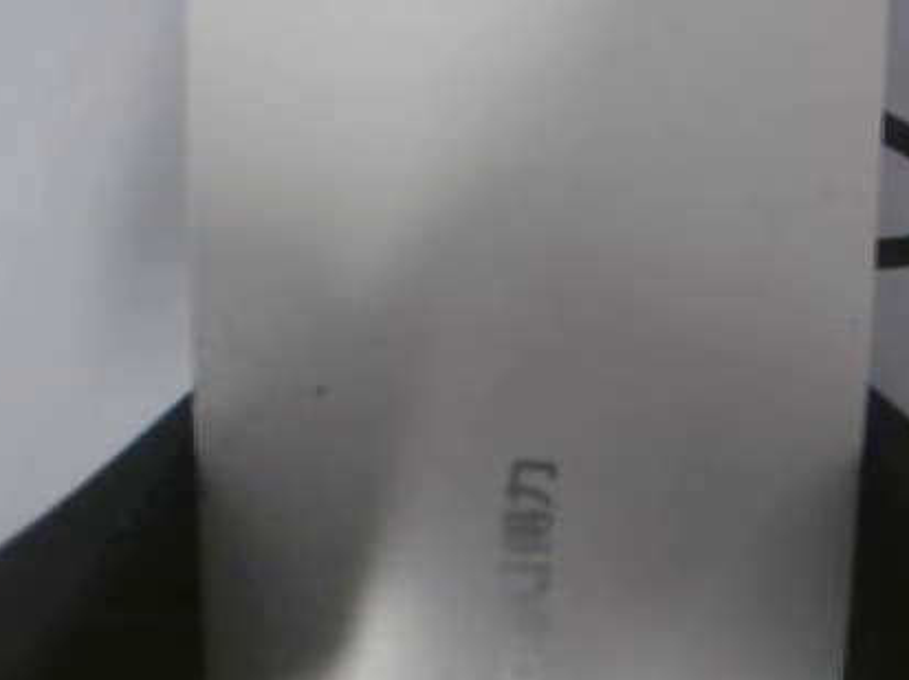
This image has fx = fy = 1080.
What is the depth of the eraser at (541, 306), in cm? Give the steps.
Physical span: about 5.8 cm
Edge pixels: (194, 306), (870, 306)
Apparent span = 870 - 194 = 676 px
Depth = focal length * physical span / apparent span = 1080 * 5.8 / 676 = 9.3 cm
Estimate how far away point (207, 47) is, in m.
0.090
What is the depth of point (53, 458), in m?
0.166
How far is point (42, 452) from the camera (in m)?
0.166
